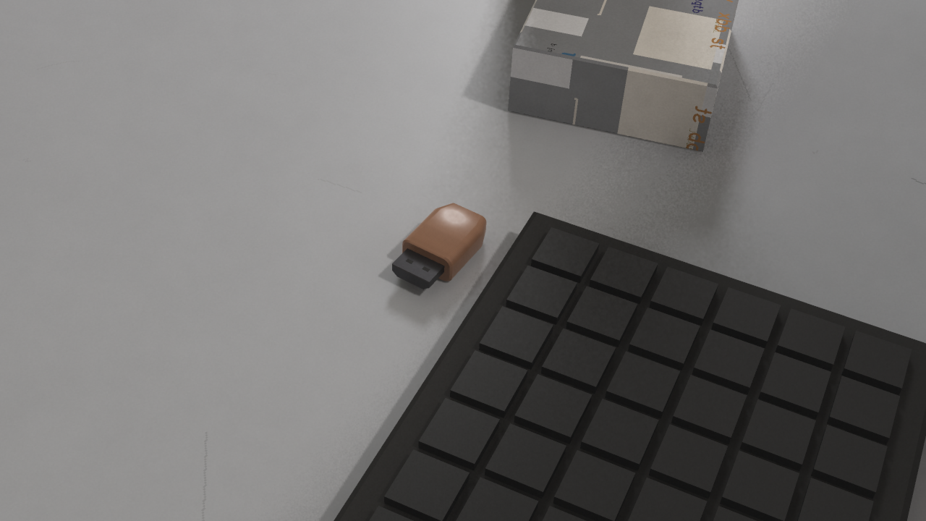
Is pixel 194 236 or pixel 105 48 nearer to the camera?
pixel 194 236

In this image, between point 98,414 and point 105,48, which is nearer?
point 98,414

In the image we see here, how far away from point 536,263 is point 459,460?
0.08 metres

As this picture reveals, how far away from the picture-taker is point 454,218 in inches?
14.58

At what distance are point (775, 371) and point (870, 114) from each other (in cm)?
15.9

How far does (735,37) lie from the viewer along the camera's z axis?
47.0cm

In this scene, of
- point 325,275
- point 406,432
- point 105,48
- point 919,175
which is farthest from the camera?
point 105,48

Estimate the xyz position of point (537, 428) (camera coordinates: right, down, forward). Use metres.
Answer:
(0.020, 0.044, 0.305)

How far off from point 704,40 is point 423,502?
0.21 meters

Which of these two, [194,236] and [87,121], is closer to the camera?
[194,236]

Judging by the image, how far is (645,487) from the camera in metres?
0.29

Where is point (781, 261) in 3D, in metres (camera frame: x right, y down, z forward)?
(0.104, 0.000, 0.377)

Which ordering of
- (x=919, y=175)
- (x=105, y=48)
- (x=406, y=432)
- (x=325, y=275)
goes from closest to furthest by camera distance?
(x=406, y=432) < (x=325, y=275) < (x=919, y=175) < (x=105, y=48)

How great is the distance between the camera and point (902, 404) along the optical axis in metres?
0.32

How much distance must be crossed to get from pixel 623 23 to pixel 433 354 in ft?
0.51

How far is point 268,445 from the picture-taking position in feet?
1.04

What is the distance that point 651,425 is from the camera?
12.02 inches

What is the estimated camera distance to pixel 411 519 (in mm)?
285

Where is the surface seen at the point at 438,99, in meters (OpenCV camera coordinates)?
(-0.009, -0.061, 0.433)

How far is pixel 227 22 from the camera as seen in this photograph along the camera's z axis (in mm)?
465

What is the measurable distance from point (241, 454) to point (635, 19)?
0.714ft

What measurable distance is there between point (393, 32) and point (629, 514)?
9.62 inches

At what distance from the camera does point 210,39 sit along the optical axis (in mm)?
455
